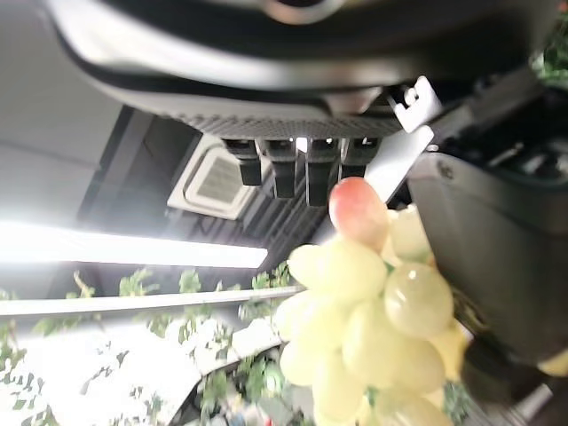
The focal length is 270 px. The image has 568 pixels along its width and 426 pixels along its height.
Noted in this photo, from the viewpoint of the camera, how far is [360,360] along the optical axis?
90 millimetres

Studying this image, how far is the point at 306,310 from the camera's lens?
10.6 centimetres

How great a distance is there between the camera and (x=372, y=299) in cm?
9.6

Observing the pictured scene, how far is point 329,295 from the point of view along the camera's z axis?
0.338ft

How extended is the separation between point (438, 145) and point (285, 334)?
0.10 metres

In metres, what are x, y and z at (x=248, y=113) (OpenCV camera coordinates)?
(-0.012, -0.026, 0.064)

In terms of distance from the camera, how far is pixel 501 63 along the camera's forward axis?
48mm

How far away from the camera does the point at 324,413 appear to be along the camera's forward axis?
101mm

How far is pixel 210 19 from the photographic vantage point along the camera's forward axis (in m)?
0.05

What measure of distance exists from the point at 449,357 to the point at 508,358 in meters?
0.02

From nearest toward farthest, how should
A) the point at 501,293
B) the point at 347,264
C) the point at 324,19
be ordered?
the point at 324,19 < the point at 501,293 < the point at 347,264

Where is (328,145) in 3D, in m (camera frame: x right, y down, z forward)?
(0.015, -0.036, 0.125)

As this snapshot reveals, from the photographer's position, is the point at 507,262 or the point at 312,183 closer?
the point at 507,262

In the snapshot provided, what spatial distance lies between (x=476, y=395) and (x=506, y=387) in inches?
0.49

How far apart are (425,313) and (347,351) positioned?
29 millimetres

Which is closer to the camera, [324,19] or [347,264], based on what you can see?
[324,19]

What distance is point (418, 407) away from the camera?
0.298 feet
